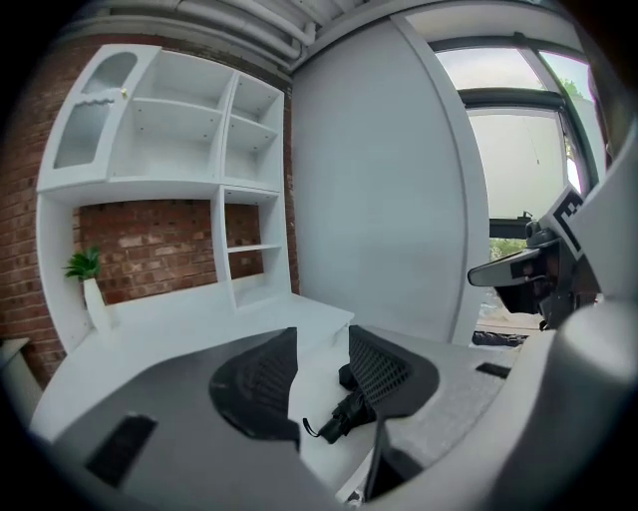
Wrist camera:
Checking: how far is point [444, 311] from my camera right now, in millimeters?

557mm

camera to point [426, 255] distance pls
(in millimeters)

599mm

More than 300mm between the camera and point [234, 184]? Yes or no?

Yes

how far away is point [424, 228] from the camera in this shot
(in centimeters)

59.1cm

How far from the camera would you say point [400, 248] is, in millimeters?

675mm

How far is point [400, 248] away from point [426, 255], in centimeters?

12.5cm

